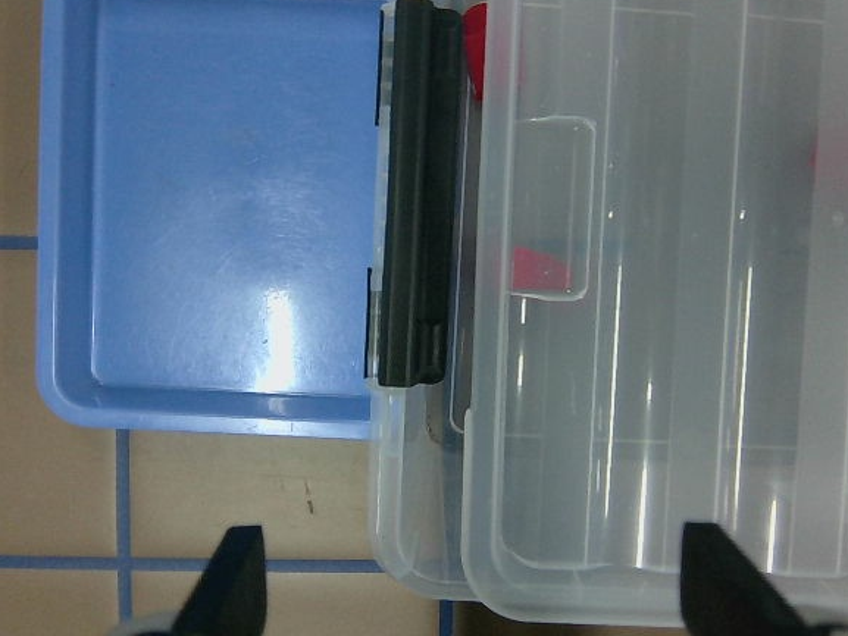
what length is the black latch at (428,77)
Give it in m.
Answer: 0.178 meters
Edge to edge, how wide is the black latch at (428,77), in m?
Answer: 0.032 meters
Need depth of the black latch at (428,77) from the camera. Give it in m.
Answer: 0.317 meters
